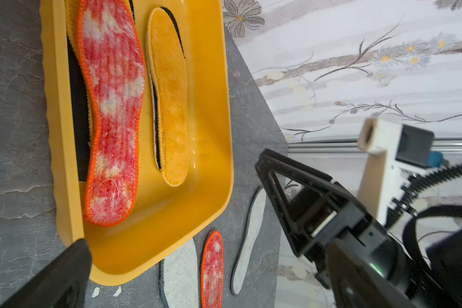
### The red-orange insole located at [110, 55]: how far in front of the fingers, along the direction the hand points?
17.9 centimeters.

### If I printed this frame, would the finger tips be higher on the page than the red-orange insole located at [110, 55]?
No.

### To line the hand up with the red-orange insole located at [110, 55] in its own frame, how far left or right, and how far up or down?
Left by 10.4 centimeters, then up by 3.9 centimeters.

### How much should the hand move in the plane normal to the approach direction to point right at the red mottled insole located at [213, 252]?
Right by 0.4 centimeters, then down by 30.2 centimeters.

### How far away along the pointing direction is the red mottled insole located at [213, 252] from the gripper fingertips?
21.3 centimeters.

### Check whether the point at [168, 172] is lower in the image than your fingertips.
No.

